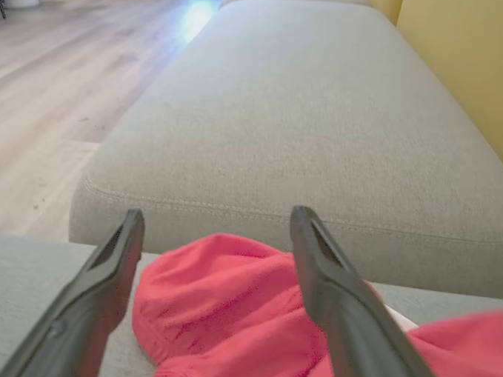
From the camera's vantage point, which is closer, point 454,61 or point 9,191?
point 454,61

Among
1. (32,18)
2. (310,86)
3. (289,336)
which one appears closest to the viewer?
(289,336)

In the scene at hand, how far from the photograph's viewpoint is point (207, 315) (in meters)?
0.199

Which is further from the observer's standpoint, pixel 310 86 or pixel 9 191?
pixel 9 191

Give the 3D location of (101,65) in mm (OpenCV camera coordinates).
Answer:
(-722, -593, 1687)

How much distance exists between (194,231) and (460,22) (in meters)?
0.714

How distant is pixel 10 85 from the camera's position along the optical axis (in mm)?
1455

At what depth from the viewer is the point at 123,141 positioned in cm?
46.6

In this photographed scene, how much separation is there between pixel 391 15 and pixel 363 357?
1.445 metres

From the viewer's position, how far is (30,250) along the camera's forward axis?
0.290 metres

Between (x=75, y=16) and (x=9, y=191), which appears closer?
(x=9, y=191)

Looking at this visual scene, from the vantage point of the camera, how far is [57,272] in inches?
10.61

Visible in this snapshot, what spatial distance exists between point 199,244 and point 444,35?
2.718 feet

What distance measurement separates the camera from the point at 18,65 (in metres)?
1.647

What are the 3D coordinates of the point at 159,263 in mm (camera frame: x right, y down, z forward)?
(-62, 50, 238)

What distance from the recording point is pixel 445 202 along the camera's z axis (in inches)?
16.08

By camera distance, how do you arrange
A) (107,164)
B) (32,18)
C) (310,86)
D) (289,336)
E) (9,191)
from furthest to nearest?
(32,18)
(9,191)
(310,86)
(107,164)
(289,336)

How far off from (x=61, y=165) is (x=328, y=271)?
1.095 m

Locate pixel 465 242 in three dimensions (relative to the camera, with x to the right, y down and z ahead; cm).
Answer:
(21.4, 5.4, 38.9)

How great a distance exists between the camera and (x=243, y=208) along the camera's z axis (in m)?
0.399

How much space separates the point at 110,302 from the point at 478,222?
0.416 metres

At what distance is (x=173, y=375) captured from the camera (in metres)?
0.172

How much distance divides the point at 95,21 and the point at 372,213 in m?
2.576
